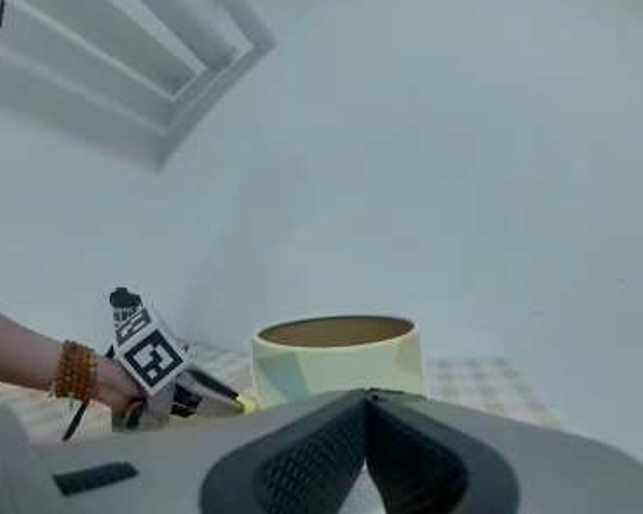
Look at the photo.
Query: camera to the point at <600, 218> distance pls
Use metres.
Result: Approx. 0.48 metres.
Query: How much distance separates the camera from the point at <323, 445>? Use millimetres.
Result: Approx. 70 millimetres.
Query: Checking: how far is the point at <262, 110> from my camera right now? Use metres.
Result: Approx. 0.87 metres.
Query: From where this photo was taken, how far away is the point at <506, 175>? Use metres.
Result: Approx. 0.59 metres.
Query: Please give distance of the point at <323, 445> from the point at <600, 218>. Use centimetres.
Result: Approx. 88 centimetres.
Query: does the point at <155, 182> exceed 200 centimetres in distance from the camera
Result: No.
